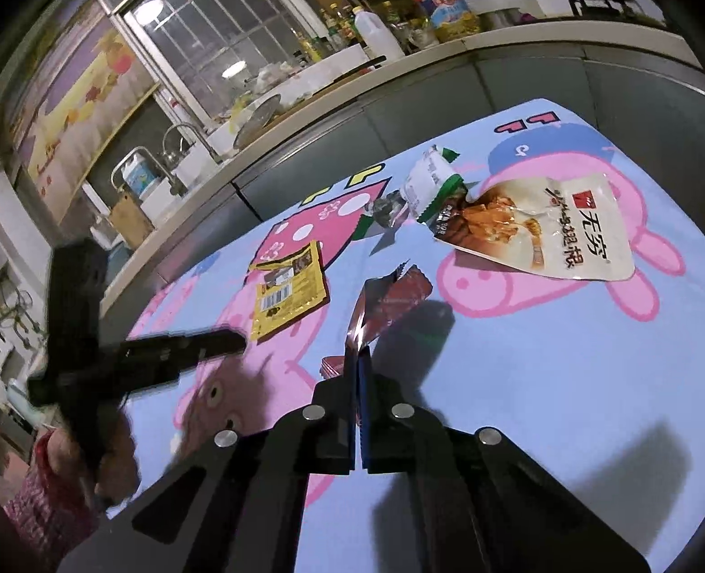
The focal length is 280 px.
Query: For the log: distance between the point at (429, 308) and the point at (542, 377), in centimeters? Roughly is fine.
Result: My estimate is 8 cm.
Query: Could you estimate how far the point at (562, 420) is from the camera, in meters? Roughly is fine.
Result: 0.08 m, roughly.
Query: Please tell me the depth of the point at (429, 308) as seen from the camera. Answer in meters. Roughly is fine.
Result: I'd estimate 0.16 m.
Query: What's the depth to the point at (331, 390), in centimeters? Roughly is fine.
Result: Somewhere near 10 cm.
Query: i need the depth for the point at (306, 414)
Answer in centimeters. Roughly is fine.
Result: 8 cm.
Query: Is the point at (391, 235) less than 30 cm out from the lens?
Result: yes
